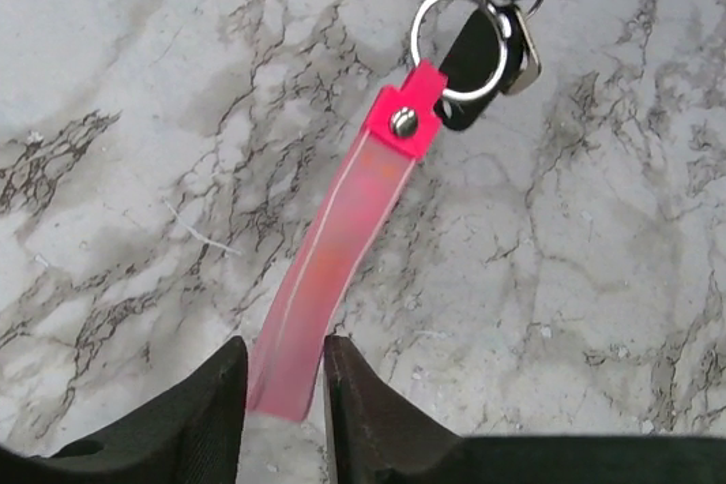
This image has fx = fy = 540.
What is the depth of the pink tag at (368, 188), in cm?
14.9
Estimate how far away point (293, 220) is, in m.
0.251
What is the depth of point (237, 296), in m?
0.231
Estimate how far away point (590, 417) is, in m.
0.255
